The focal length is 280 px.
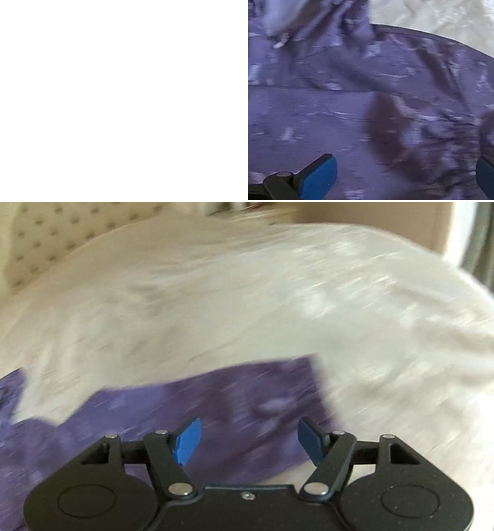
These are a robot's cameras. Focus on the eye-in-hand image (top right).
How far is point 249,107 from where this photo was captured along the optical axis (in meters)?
0.219

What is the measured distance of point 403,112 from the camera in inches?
9.11

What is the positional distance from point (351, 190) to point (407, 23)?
0.215 metres

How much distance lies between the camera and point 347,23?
28.4 cm

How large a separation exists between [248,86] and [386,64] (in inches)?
5.14

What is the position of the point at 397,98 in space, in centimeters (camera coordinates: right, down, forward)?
(2.3, -0.2, 23.8)

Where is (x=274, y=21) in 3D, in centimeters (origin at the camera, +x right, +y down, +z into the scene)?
(-11.4, -8.9, 30.0)

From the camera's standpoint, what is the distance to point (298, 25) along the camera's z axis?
290 mm

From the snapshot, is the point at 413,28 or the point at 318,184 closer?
the point at 318,184

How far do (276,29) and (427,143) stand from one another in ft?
0.672

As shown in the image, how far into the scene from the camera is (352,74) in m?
0.255

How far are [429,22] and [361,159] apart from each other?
0.662 ft

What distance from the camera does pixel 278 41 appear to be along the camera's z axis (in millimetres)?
272

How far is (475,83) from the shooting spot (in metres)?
0.263

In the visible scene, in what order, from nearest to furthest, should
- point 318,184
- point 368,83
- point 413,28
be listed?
point 318,184, point 368,83, point 413,28

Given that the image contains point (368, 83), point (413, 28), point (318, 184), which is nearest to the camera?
point (318, 184)

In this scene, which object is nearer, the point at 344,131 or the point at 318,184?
the point at 318,184

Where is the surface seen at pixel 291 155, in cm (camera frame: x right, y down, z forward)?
(-6.1, 4.2, 20.3)

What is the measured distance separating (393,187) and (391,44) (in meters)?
0.149

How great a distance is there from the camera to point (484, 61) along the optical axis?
0.937 feet

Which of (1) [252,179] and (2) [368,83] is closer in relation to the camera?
(1) [252,179]

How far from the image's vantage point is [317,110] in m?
0.227

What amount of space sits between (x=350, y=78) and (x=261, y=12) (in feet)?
0.479
